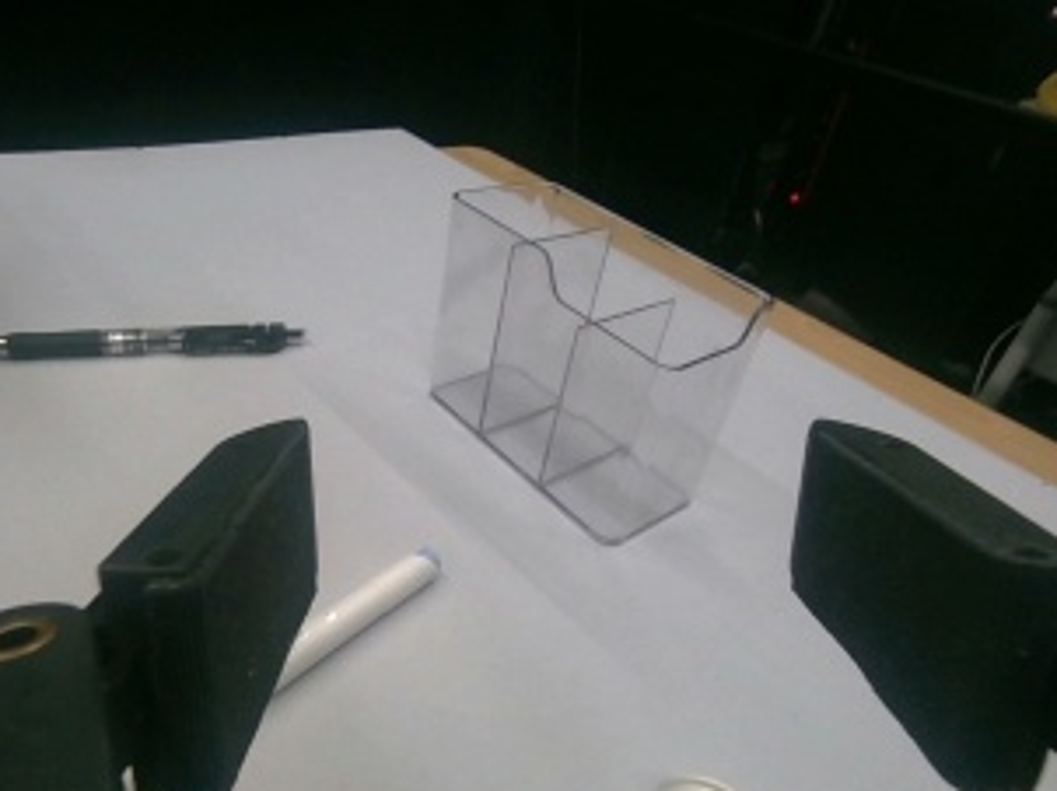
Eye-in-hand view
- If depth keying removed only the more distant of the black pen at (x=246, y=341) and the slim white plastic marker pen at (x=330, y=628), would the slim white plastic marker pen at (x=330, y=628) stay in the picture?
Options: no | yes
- yes
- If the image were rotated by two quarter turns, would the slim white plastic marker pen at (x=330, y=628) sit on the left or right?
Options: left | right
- right
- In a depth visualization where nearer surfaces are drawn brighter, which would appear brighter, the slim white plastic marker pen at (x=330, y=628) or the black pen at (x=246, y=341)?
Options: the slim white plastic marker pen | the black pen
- the slim white plastic marker pen
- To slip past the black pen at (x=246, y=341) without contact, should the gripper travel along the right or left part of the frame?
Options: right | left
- right
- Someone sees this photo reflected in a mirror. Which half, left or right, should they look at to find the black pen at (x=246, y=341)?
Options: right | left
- right
